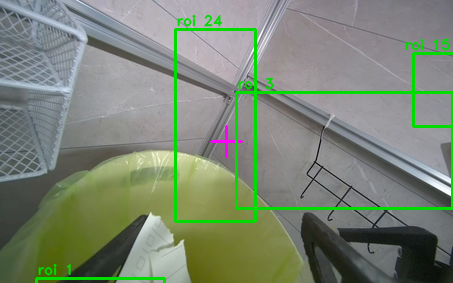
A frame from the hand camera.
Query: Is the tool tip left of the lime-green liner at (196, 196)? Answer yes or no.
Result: no
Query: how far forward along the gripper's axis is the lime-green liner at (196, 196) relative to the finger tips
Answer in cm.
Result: 14.6 centimetres
